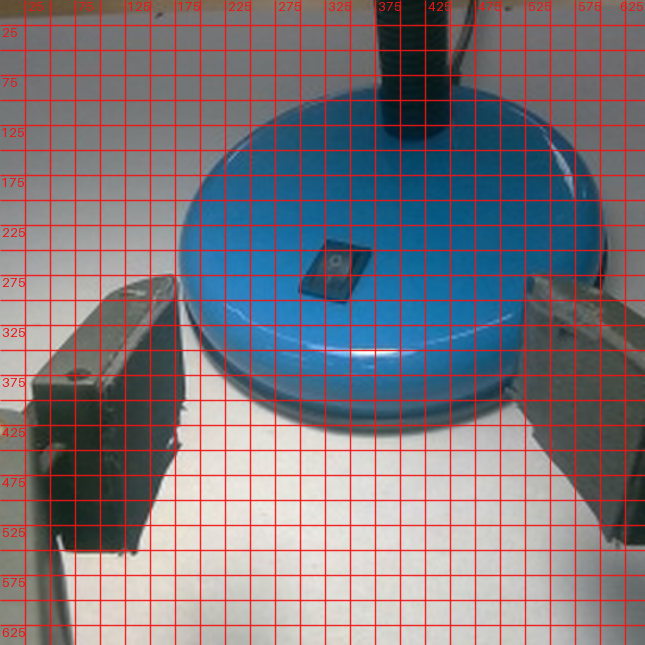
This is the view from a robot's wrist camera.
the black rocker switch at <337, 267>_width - 1.4 centimeters.
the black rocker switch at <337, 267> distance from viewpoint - 17.5 centimeters.
